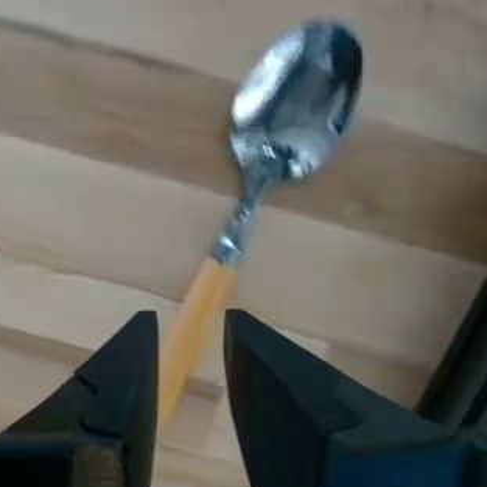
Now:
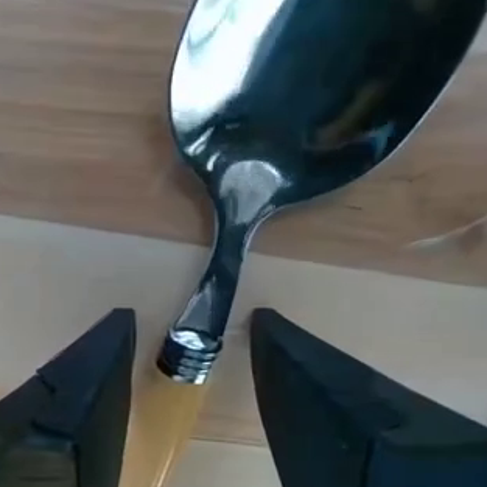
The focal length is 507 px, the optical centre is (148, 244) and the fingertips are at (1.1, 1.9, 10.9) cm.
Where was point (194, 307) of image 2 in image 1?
[230, 224]
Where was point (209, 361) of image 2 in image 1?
[236, 253]
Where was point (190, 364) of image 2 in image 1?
[226, 253]
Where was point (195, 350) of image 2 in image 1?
[229, 245]
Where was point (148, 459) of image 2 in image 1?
[194, 323]
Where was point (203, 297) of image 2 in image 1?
[237, 223]
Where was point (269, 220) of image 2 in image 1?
[270, 188]
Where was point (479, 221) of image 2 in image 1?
[376, 201]
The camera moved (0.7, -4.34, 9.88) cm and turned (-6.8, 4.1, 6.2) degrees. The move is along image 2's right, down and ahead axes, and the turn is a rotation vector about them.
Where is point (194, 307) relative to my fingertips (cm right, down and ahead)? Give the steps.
In image 1: (230, 224)
Lens distortion: small
Without the rotation = (230, 224) rotated by (6.8, -4.1, -6.2) degrees = (188, 157)
Parallax in y = 157 - 307 = -150 px
Pixels from centre = 157 - 244 = -87 px
Depth = (focal length * move down - pixels from centre * move ahead) / parallax = (507 * (-4.34) - (-87) * 9.88) / (-150) = (-2200.38 - (-859.56)) / (-150) = -1340.82 / (-150) = 8.9 cm
Right of the camera = (x - centre x) * depth / focal length = (194 - 148) * 8.9 / 507 = 0.8 cm
Down from the camera = (y - centre y) * depth / focal length = (307 - 244) * 8.9 / 507 = 1.1 cm
Offset = (right, down, depth) - fingertips = (0.8, 1.1, 8.9) - (1.1, 1.9, 10.9) = (-0.3, -0.8, -2.0) cm
If I closed now, would that point be between the fingertips? maybe
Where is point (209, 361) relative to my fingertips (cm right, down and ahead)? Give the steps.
In image 1: (236, 253)
Lens distortion: small
Without the rotation = (236, 253) rotated by (6.8, -4.1, -6.2) degrees = (197, 185)
Parallax in y = 185 - 361 = -176 px
Pixels from centre = 185 - 244 = -59 px
Depth = (focal length * move down - pixels from centre * move ahead) / parallax = (507 * (-4.34) - (-59) * 9.88) / (-176) = (-2200.38 - (-582.92)) / (-176) = -1617.46 / (-176) = 9.2 cm
Right of the camera = (x - centre x) * depth / focal length = (209 - 148) * 9.2 / 507 = 1.1 cm
Down from the camera = (y - centre y) * depth / focal length = (361 - 244) * 9.2 / 507 = 2.1 cm
Offset = (right, down, depth) - fingertips = (1.1, 2.1, 9.2) - (1.1, 1.9, 10.9) = (0.0, 0.2, -1.7) cm
If I closed now, would that point be between the fingertips? yes
